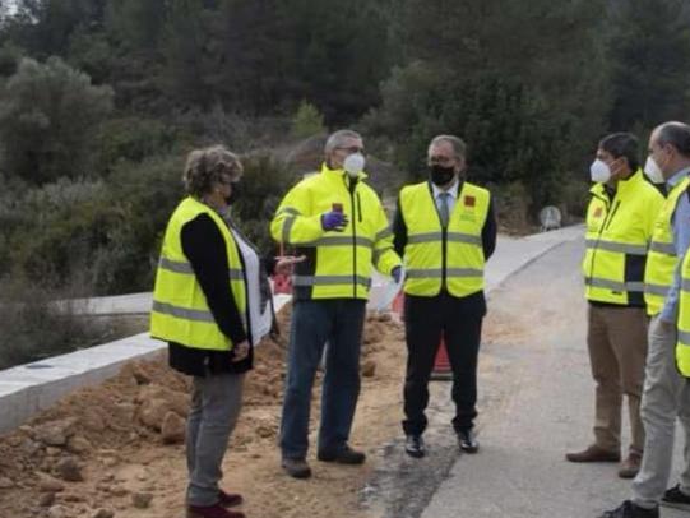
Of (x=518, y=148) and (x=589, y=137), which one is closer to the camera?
(x=518, y=148)

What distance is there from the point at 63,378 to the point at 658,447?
13.3 ft

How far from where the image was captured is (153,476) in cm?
652

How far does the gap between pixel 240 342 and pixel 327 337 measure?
3.98 ft

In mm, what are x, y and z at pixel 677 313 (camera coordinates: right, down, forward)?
(1544, 252, 5104)

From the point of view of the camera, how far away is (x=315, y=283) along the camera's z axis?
6.42 m

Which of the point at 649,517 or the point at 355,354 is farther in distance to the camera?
the point at 355,354

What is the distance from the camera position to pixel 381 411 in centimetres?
831

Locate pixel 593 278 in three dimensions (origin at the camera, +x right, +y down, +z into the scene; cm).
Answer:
(144, 12, 642)

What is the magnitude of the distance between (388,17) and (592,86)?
1414 centimetres

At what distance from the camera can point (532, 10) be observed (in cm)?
4113

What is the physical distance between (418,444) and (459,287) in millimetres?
1013

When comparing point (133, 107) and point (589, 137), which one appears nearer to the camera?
point (589, 137)

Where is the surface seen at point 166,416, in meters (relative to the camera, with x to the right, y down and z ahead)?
(-1.14, 1.01, 7.31)

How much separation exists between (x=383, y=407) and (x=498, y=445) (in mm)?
1411

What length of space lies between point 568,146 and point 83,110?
22.3m

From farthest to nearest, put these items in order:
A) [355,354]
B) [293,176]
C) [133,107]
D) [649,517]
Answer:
1. [133,107]
2. [293,176]
3. [355,354]
4. [649,517]

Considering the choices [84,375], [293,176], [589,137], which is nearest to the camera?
[84,375]

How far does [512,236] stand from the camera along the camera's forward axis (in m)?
31.5

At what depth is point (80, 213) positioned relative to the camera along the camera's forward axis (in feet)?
78.2

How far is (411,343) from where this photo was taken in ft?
22.6

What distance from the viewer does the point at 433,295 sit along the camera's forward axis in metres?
6.79

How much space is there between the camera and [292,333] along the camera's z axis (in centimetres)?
653
